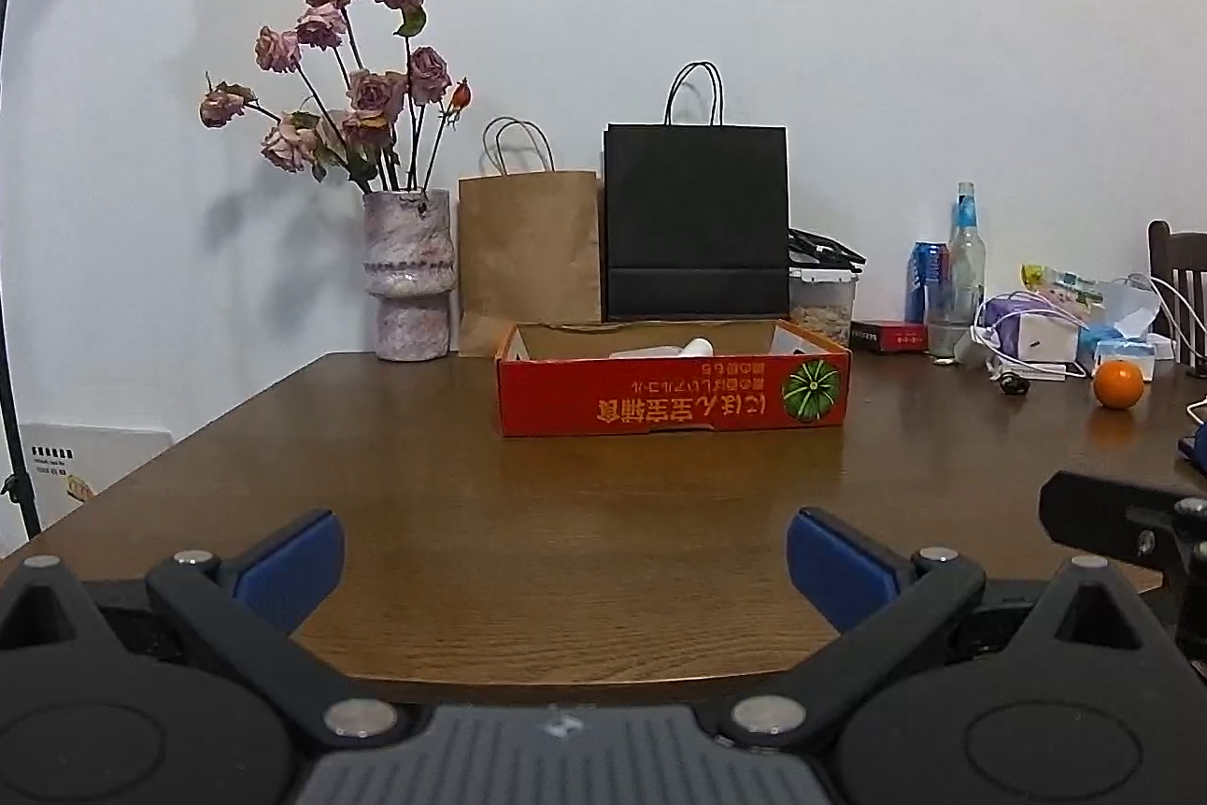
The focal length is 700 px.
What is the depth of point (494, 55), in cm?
99.2
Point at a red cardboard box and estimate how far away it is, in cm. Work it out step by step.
Position in the image: (770, 374)
Edge pixels: (497, 381), (848, 372)
Apparent size = sqrt((848 - 497)^2 + (381 - 372)^2) = 351 px
Physical size ≈ 32.1 cm
Depth = focal length * physical size / apparent size = 700 * 32.1 / 351 = 64.0 cm
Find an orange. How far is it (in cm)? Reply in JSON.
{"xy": [1118, 379], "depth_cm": 59.9}
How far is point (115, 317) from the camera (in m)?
1.076
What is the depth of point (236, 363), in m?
1.086
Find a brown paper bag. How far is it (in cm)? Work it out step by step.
Position in the image: (526, 231)
Edge pixels: (457, 238), (598, 236)
Apparent size = sqrt((598 - 457)^2 + (238 - 236)^2) = 141 px
Physical size ≈ 20.7 cm
Depth = focal length * physical size / apparent size = 700 * 20.7 / 141 = 102.8 cm
